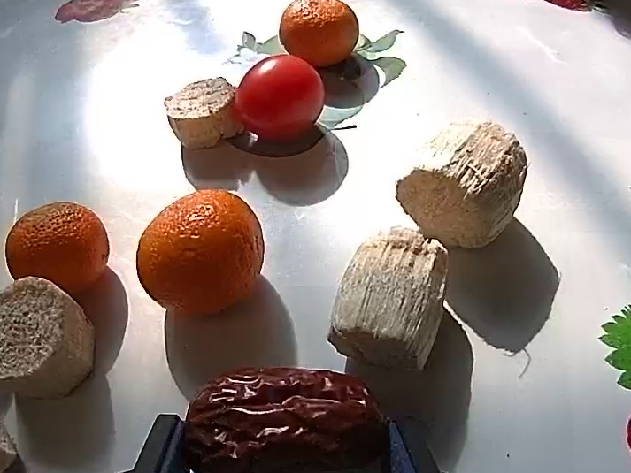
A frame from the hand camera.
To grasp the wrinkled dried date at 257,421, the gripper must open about one inch.
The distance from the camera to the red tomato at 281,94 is seven inches.
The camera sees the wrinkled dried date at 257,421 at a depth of four inches.
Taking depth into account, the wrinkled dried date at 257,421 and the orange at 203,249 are two inches apart.
